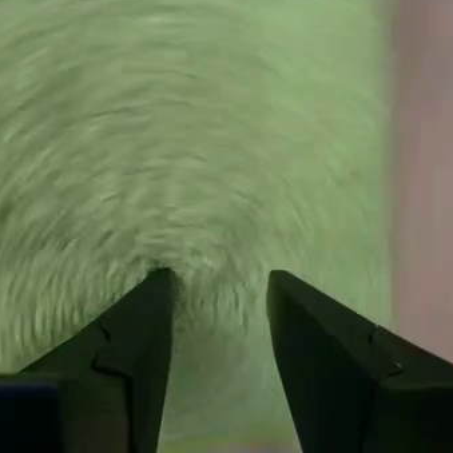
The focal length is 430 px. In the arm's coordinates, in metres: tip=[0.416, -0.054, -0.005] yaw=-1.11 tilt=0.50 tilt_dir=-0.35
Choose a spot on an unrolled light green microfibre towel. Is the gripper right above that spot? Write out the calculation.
Unrolled light green microfibre towel: at (44, 132)
Going straight down, the gripper lands at: (223, 289)
Offset right in the image ≈ -0.043 m
Offset up in the image ≈ 0.038 m
Image right, in the arm's axes = (cos(yaw), sin(yaw)) = (cos(-1.11), sin(-1.11)) = (0.445, -0.896)
Image up, in the arm's axes = (-sin(yaw), cos(yaw)) = (0.896, 0.445)
Move = offset right × image right + offset up × image up = -0.043 × (0.445, -0.896) + 0.038 × (0.896, 0.445) = (0.015, 0.055) m
Target = tip + move = (0.416, -0.054) + (0.015, 0.055) = (0.431, 0.001) m
Length of the move = √(0.015² + 0.055²) = 0.057 m
Lined up (within 0.02 m)? 0.057 ≥ 0.02, so no
